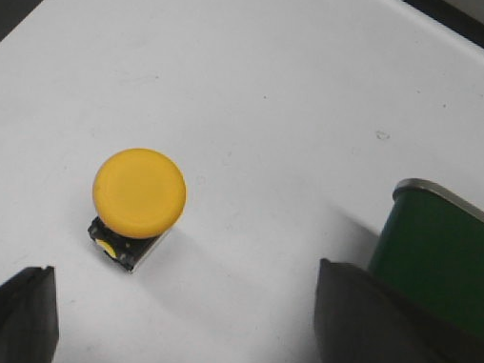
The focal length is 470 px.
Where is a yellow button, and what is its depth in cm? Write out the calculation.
Pixel: (140, 186)
Endpoints: (93, 193), (185, 193)
Size in the image = 185 − 93 = 92 px
True size ≈ 3.8 cm
Distance from the camera = focal length × true size / size in the image = 470 × 3.8 / 92 = 19.4 cm
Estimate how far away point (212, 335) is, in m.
0.249
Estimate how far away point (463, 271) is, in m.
0.207
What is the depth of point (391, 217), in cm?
22.3
